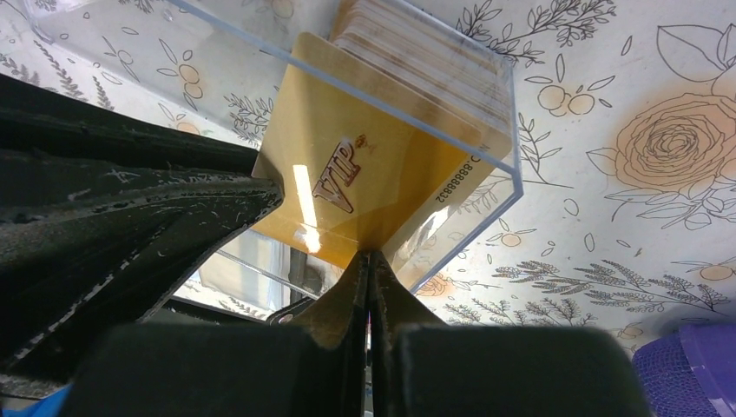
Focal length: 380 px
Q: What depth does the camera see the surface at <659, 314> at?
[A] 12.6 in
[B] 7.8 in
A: B
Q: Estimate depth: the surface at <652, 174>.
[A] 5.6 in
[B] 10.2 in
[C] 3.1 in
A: A
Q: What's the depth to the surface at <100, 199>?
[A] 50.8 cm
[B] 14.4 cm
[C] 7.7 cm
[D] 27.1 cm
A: C
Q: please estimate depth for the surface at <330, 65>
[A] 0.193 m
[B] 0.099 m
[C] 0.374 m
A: B
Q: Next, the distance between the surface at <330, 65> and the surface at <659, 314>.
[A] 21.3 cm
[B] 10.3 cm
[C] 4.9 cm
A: A
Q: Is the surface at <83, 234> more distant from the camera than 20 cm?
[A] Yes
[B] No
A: B
